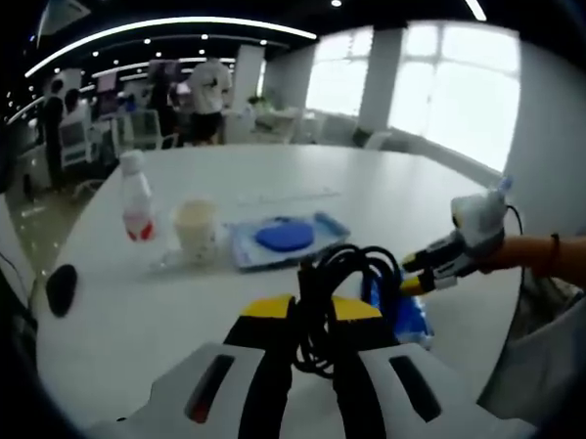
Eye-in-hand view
Is it point (x=213, y=228) or point (x=472, y=181) that's farther from the camera? Answer: point (x=472, y=181)
Is it point (x=432, y=66) or point (x=366, y=109) that's farther from the camera? Answer: point (x=366, y=109)
Is it point (x=279, y=211) or point (x=423, y=65) that's farther from the camera? Answer: point (x=423, y=65)
